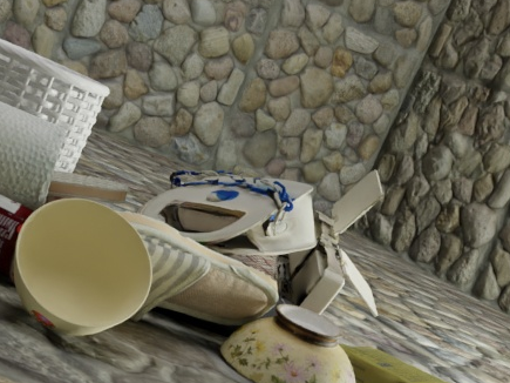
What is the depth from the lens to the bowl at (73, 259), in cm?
91.4
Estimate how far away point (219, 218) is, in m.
1.238
